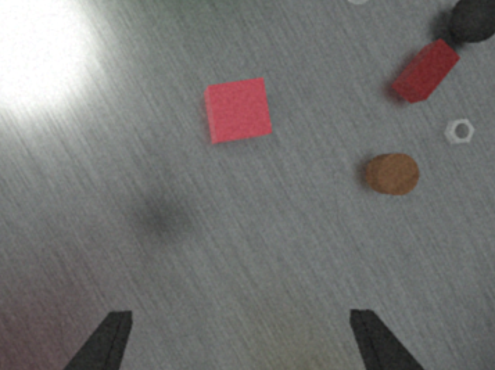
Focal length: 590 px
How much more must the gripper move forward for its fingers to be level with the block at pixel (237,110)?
28.8 centimeters
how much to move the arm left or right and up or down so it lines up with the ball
18.8 centimeters right / 6.7 centimeters up
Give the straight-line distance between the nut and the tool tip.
38.3 centimeters
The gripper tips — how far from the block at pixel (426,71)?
36.2 centimeters
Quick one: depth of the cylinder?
46.9 centimeters
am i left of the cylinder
yep
